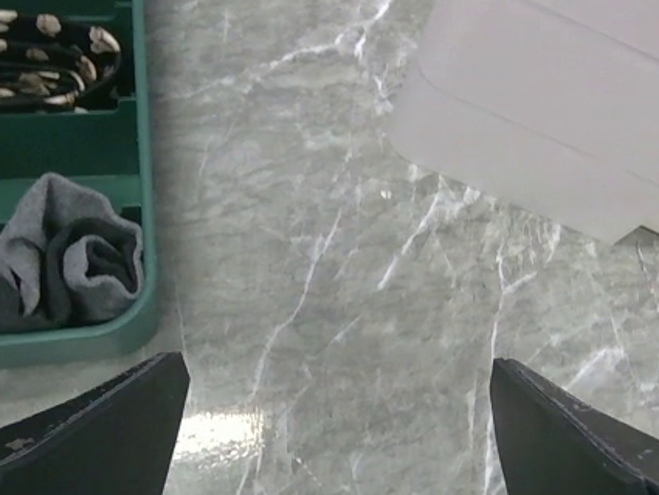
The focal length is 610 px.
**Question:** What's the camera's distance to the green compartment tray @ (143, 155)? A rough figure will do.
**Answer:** About 30cm.

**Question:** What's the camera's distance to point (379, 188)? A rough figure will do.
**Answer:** About 41cm.

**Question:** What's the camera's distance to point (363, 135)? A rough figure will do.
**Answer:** About 42cm.

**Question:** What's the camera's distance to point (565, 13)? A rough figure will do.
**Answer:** About 28cm.

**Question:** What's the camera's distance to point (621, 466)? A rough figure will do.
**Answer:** About 8cm.

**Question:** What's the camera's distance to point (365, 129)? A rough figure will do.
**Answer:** About 43cm.

